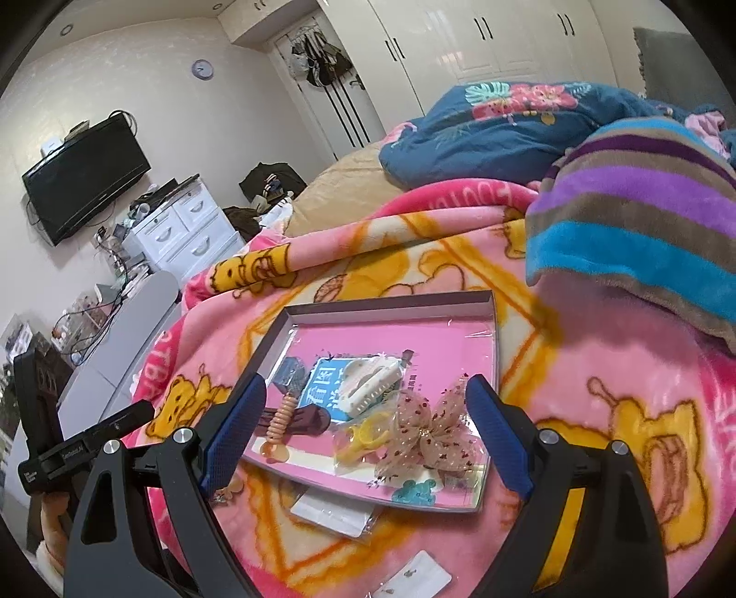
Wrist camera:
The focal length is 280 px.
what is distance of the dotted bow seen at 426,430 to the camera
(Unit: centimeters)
21.9
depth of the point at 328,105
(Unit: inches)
104.2
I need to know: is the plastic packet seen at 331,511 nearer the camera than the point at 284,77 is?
yes
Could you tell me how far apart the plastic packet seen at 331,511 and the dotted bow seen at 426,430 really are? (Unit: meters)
0.111
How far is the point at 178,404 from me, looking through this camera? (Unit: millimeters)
400
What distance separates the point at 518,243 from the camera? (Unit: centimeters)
36.7
